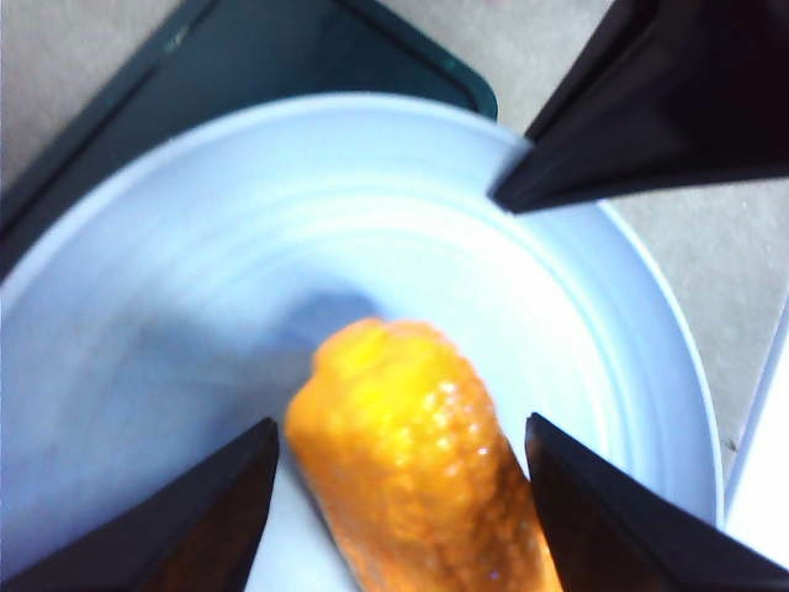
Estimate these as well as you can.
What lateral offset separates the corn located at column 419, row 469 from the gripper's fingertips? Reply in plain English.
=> It comes to 0.2 cm right.
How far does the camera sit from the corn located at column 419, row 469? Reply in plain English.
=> The camera is 11.0 cm from the corn located at column 419, row 469.
